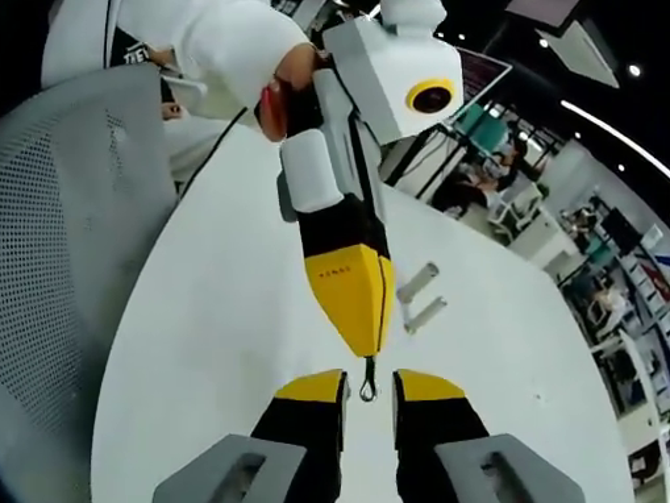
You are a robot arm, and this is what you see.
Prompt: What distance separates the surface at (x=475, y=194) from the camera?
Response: 2187 mm

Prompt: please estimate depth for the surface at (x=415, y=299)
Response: 378 mm

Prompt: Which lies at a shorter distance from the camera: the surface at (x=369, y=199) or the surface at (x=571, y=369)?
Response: The surface at (x=369, y=199)

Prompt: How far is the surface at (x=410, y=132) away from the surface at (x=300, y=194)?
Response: 95 mm

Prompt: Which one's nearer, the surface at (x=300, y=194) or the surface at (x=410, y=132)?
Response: The surface at (x=300, y=194)

